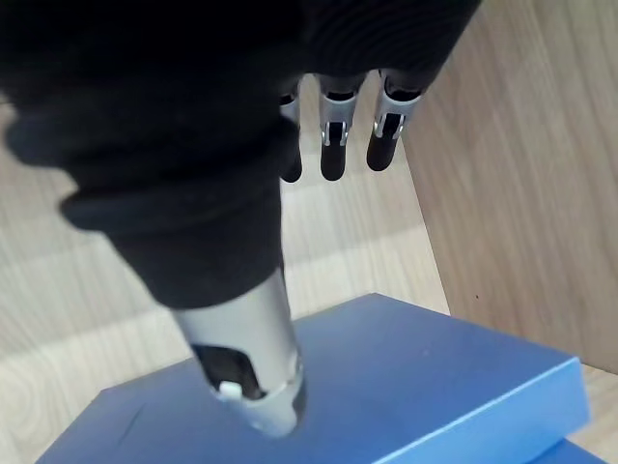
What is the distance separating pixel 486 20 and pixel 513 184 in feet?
0.429

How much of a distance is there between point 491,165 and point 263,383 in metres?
0.282

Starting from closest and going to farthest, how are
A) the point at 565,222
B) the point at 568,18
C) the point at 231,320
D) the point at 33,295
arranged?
the point at 231,320
the point at 568,18
the point at 565,222
the point at 33,295

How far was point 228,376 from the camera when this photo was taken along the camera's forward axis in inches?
2.59

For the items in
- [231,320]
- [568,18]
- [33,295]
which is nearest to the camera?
[231,320]

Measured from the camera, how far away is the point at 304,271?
1.042ft

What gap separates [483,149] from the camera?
263 mm

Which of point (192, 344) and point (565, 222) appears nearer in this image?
point (192, 344)

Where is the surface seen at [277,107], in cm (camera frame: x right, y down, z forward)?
(-0.4, -2.5, 5.3)

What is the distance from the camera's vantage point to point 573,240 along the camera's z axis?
8.53 inches

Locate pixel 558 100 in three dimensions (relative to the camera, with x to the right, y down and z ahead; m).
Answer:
(0.177, -0.099, 0.198)

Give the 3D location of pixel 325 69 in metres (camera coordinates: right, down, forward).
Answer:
(0.005, -0.038, 0.064)

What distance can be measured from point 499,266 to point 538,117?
134 millimetres

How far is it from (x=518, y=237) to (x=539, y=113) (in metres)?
0.101

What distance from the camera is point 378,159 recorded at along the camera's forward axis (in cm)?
16.0

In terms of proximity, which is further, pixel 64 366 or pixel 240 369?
pixel 64 366

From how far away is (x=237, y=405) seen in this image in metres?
0.071

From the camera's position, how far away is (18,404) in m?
0.264

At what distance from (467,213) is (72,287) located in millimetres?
393

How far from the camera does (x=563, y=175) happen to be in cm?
20.9

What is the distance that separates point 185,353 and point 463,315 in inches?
12.12

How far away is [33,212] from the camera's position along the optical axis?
266 millimetres

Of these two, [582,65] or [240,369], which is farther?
[582,65]
